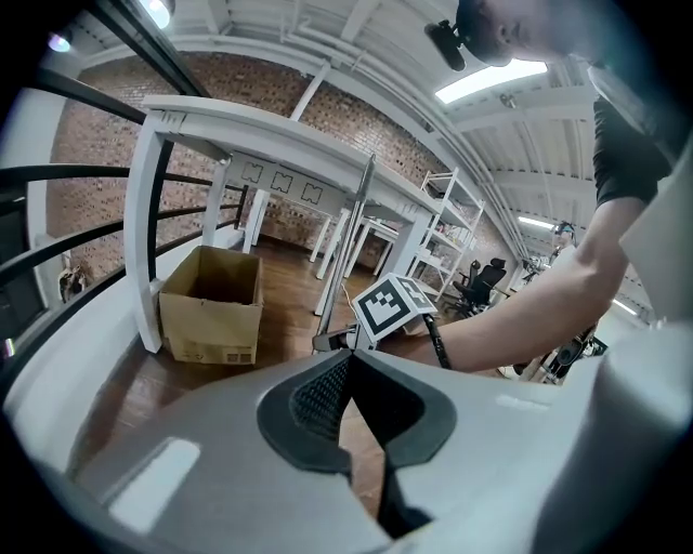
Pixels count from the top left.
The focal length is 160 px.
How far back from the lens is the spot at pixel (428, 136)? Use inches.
69.5 in
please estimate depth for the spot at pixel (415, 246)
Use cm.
41.6 cm
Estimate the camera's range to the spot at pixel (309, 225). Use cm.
198.3 cm
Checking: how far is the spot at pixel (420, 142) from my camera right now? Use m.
1.805 m
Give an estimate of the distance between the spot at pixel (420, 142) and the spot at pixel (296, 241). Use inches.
87.1 in
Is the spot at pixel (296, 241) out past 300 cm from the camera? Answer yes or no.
no
